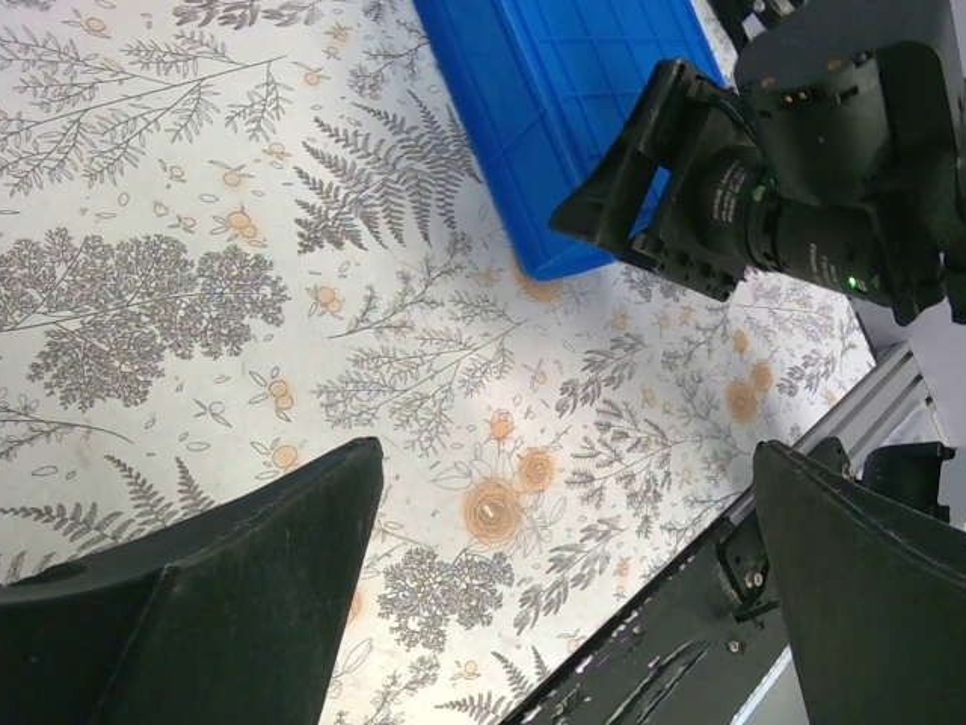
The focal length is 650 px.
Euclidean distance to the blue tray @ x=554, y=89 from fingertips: 316 mm
